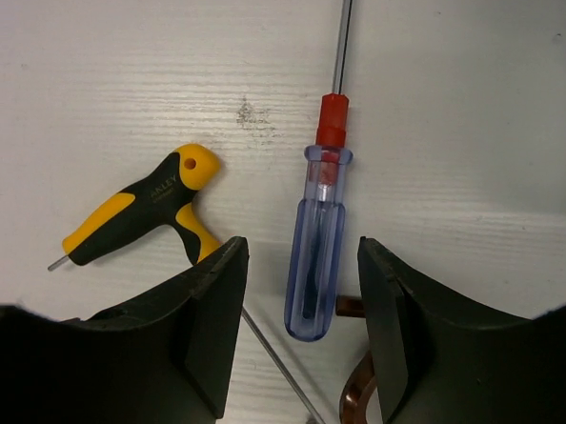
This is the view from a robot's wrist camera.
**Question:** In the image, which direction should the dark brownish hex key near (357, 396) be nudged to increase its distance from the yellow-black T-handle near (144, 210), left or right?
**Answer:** right

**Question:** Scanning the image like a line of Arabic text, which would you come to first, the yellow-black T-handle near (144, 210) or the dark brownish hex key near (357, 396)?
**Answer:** the dark brownish hex key

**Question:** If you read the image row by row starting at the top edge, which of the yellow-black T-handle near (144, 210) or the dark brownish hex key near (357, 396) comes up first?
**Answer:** the yellow-black T-handle

